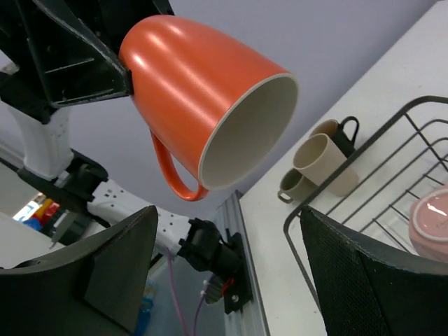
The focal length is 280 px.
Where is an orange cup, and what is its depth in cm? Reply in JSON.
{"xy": [215, 103], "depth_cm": 12.8}
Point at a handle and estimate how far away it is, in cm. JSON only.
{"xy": [179, 188], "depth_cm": 19.9}
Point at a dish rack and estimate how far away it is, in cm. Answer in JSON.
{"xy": [400, 164], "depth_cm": 44.0}
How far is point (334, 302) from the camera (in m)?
0.098
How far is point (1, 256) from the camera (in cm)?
255.8
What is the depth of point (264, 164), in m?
0.830
